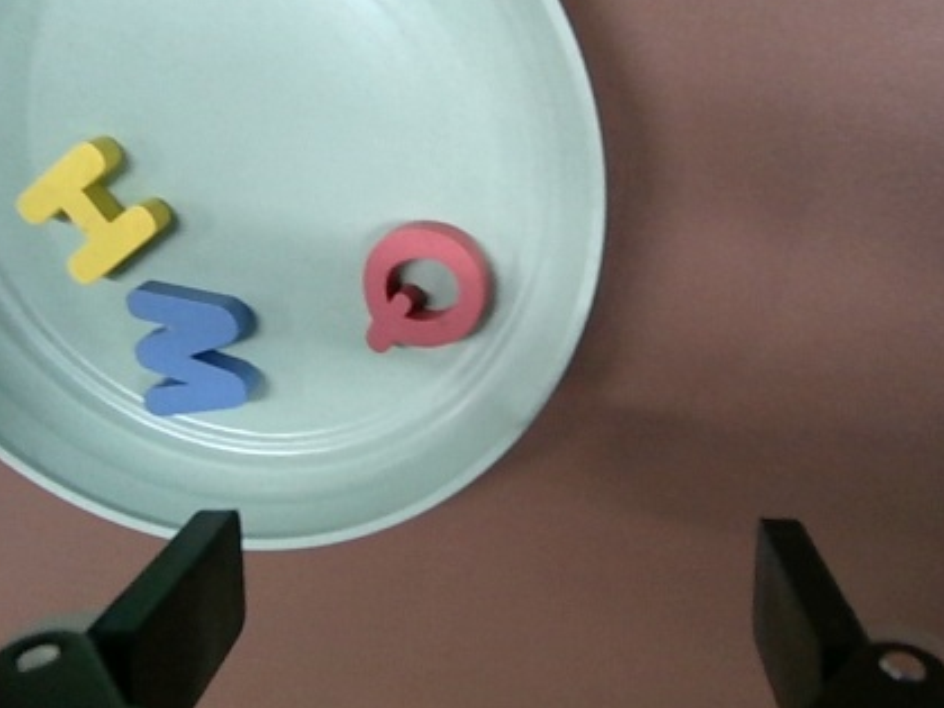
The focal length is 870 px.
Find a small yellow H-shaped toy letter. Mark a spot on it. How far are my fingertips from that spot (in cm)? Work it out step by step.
Where the fingertips would meet: at (500, 561), depth ~ 16.4 cm
Small yellow H-shaped toy letter: at (70, 189), depth ~ 22.7 cm
Forward = object depth - fingertip depth = 22.7 - 16.4 = 6.3 cm
Right of the fingertips ~ -11.7 cm
Down from the fingertips ~ -7.3 cm
Total distance = sqrt(forward**2 + right**2 + down**2) = sqrt(6.3**2 + (-11.7)**2 + (-7.3)**2) = 15.2 cm
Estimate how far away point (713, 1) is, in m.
0.211
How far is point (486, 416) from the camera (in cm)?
22.6
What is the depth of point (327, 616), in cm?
27.6
